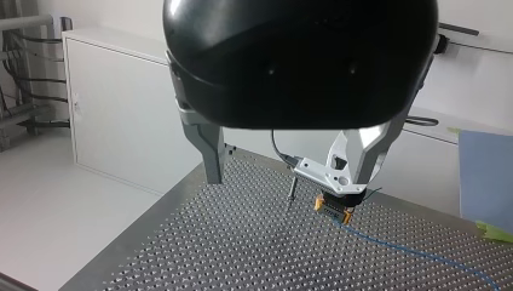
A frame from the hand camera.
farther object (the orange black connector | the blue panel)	blue panel
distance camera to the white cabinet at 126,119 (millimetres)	1766
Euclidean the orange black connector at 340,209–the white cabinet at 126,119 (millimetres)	1399
